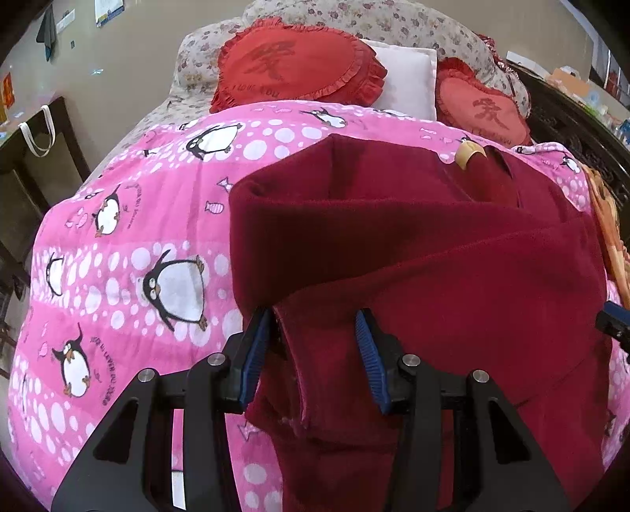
Input: Judging by depth only, is point x=141, y=306 nearer to the viewer than point x=336, y=439?
Output: No
Input: Could you work out the distance between point x=440, y=145 and point x=288, y=221? Reply in plain English.
Output: The direct distance between point x=440, y=145 and point x=288, y=221 works out to 8.6 inches.
Input: which one closer to camera, point x=395, y=97 or point x=292, y=292? Reply in plain English.
Output: Out of point x=395, y=97 and point x=292, y=292, closest to the camera is point x=292, y=292.
Input: What distance separates point x=440, y=145 from the camera? Reply in plain English.
Output: The depth of point x=440, y=145 is 8.7 inches.
Input: Now find how far point x=141, y=306 is from point x=292, y=292. Reply in plain English.
Output: The segment joining point x=292, y=292 and point x=141, y=306 has a length of 4.3 inches.
